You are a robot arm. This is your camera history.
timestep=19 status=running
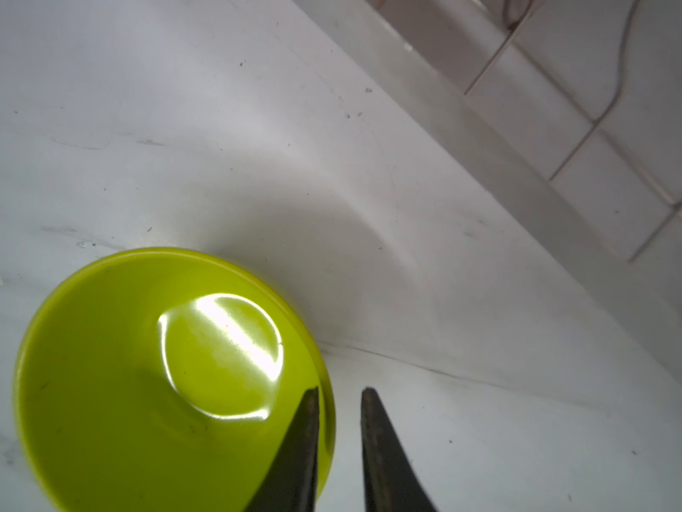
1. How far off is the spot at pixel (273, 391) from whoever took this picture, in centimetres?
about 14.5 centimeters
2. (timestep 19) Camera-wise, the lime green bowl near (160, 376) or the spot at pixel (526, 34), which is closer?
the spot at pixel (526, 34)
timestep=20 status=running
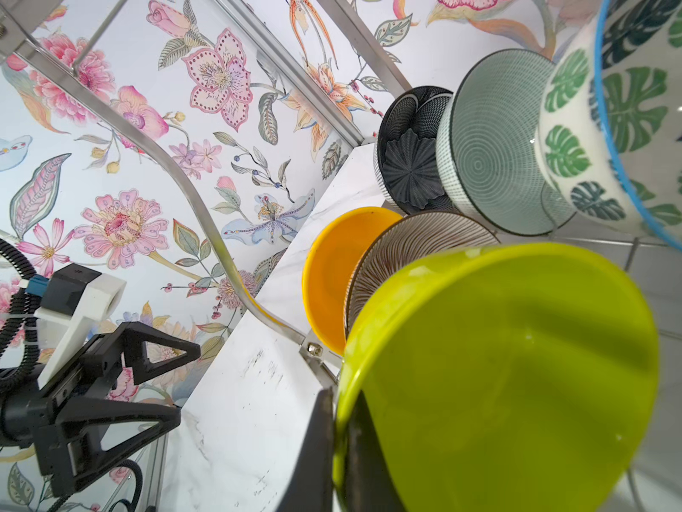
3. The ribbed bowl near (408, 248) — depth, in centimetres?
about 16.5 centimeters
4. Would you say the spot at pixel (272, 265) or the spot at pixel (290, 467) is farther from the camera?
the spot at pixel (272, 265)
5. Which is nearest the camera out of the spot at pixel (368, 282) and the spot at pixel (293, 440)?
the spot at pixel (368, 282)
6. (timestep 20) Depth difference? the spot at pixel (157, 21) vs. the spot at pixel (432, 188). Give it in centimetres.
about 23.0 centimeters
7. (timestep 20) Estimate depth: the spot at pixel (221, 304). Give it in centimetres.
about 68.2 centimeters
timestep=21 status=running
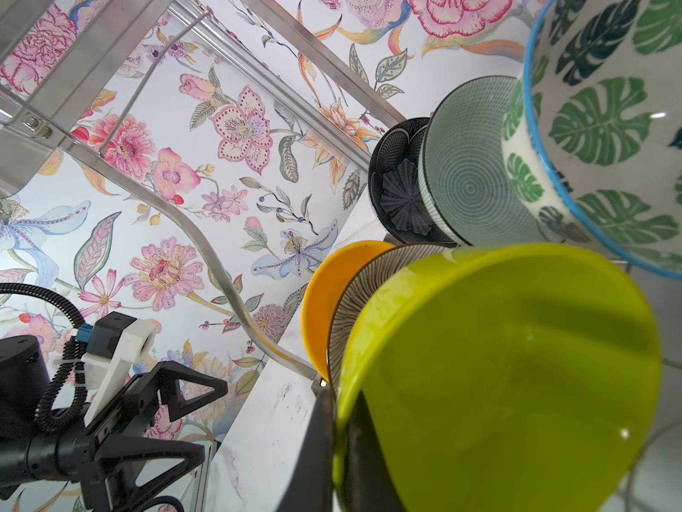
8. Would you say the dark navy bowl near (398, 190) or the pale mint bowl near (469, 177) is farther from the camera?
the dark navy bowl
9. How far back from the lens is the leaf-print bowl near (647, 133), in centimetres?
about 15.0 centimeters
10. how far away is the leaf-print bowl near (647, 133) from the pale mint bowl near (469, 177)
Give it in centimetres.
about 9.5 centimeters
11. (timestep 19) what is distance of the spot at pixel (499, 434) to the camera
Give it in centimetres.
about 15.5 centimeters
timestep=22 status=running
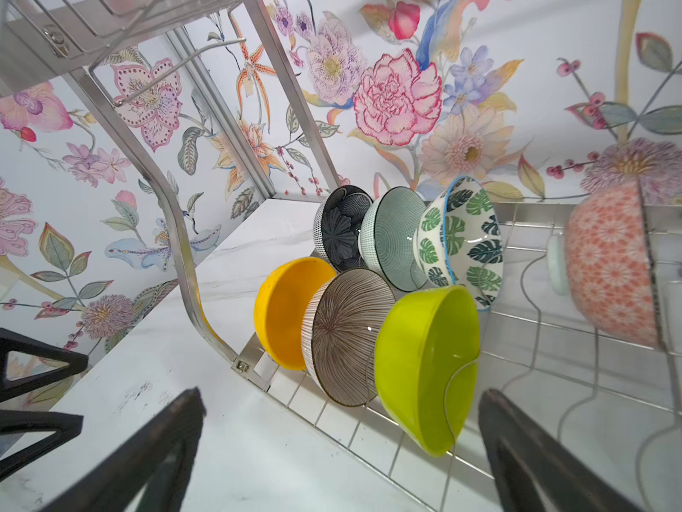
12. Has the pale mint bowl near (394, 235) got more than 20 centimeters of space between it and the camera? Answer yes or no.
yes
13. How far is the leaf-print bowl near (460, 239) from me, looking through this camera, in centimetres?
about 33.1 centimeters
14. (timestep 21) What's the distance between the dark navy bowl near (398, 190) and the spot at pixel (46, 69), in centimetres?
about 72.1 centimeters
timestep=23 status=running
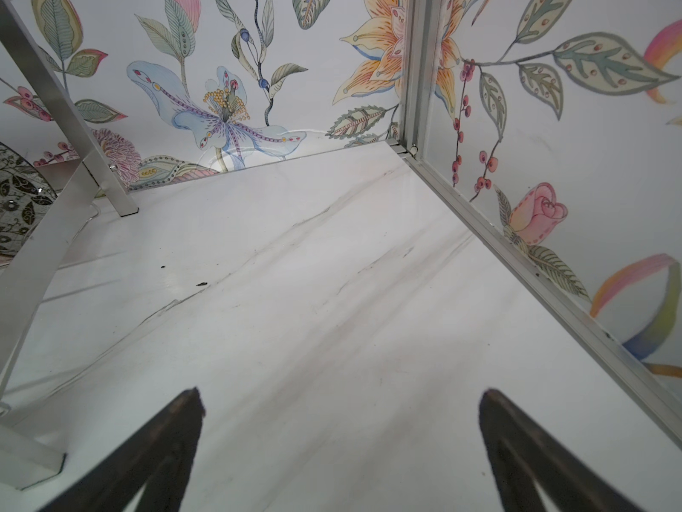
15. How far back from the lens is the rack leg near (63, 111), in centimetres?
about 26.5 centimeters
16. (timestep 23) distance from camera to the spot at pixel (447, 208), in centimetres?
about 31.3 centimeters
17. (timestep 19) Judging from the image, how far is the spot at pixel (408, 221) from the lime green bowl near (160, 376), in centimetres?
about 14.1 centimeters
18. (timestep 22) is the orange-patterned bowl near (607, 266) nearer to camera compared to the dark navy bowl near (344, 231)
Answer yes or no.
yes
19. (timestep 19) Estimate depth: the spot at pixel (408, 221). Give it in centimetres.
about 13.7 centimeters
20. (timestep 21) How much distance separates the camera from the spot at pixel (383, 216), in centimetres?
about 25.8 centimeters
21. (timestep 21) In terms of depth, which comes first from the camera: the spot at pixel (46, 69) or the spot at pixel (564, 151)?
the spot at pixel (564, 151)
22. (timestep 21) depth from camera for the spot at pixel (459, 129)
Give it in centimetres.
about 19.8 centimeters
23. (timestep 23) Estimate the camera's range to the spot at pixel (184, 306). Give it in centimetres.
about 24.6 centimeters
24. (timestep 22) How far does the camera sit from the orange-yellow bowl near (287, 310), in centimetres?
about 29.7 centimeters
